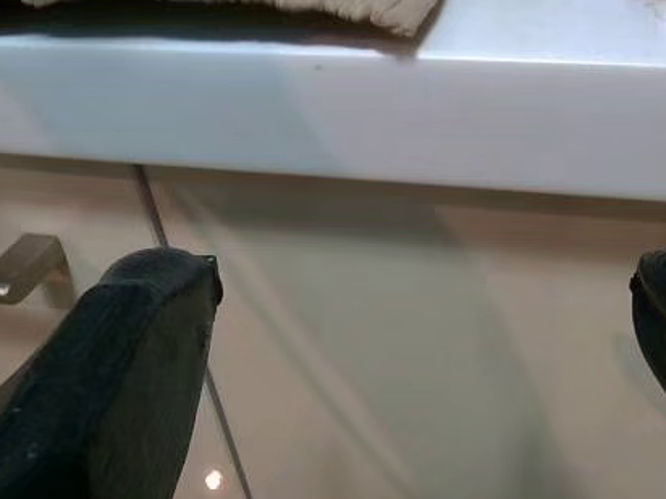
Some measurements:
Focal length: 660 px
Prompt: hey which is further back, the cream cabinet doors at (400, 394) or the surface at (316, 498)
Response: That would be the surface at (316, 498).

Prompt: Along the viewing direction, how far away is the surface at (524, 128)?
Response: Its depth is about 0.149m.

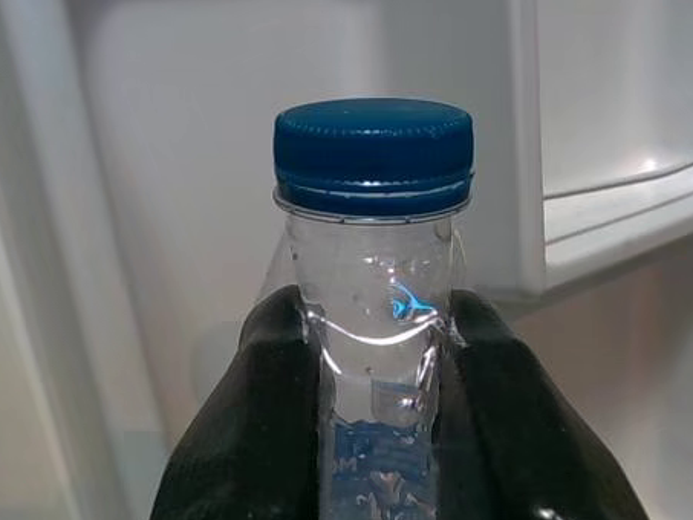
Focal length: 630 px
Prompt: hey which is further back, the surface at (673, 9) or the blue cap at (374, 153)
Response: That would be the surface at (673, 9).

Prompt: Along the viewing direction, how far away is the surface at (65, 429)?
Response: Its depth is about 0.171m.

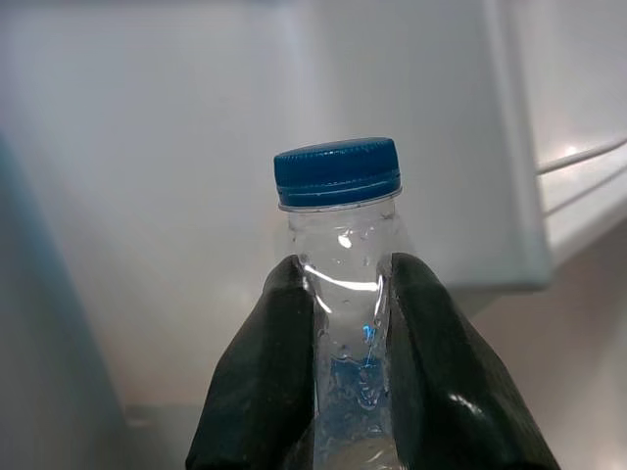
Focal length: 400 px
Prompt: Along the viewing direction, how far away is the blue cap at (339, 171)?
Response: Its depth is about 0.082m.

